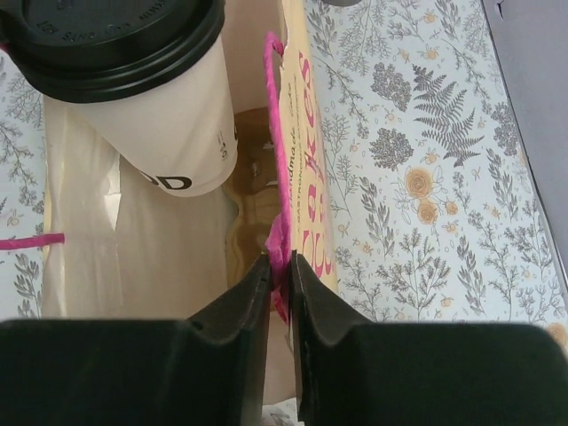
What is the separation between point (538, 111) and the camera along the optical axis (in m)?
0.50

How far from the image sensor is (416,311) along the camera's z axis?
44.6 centimetres

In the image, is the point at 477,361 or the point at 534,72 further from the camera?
the point at 534,72

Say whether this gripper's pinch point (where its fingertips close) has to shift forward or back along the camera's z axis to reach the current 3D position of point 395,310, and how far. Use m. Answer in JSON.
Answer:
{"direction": "forward", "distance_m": 0.292}

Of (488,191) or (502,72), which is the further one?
(502,72)

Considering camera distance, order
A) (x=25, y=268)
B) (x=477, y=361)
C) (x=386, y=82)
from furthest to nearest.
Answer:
1. (x=386, y=82)
2. (x=25, y=268)
3. (x=477, y=361)

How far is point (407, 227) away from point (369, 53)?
0.24 meters

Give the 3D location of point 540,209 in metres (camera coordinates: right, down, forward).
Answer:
(0.375, -0.010, 0.503)

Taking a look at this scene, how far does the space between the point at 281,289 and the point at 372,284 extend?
33.7cm

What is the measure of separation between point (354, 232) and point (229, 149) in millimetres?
271

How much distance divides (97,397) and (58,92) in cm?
13.4

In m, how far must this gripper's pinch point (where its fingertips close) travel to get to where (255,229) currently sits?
0.26

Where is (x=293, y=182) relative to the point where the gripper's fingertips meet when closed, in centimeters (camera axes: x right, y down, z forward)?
(0.5, -3.4, -0.2)

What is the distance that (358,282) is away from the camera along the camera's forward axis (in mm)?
436

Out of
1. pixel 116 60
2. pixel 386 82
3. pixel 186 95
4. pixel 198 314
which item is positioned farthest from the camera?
pixel 386 82

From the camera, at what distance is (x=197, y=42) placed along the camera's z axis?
5.11 inches

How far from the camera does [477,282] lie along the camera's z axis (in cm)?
46.8

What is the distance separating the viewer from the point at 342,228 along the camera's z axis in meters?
0.44

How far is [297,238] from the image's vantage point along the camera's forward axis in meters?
0.14

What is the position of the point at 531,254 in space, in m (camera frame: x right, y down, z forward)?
(0.351, 0.053, 0.490)

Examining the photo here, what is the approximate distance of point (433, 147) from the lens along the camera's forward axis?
0.48 m

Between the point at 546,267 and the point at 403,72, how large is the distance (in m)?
0.34

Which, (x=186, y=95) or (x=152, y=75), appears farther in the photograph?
(x=186, y=95)

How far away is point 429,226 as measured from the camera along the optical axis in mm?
464

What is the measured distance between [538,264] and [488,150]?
0.18 metres

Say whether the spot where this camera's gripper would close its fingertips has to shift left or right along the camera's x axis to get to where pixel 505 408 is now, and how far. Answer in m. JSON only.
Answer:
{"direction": "right", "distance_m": 0.020}

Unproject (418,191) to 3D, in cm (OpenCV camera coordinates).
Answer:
(18.0, -3.4, 46.8)
